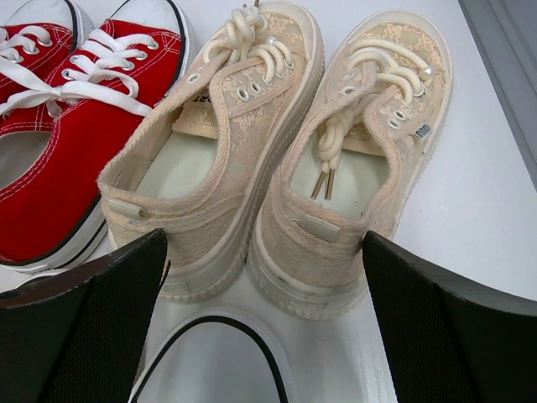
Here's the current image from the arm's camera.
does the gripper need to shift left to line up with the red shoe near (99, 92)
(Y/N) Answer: Y.
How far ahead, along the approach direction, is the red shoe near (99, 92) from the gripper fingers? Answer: Around 10.1 centimeters forward.
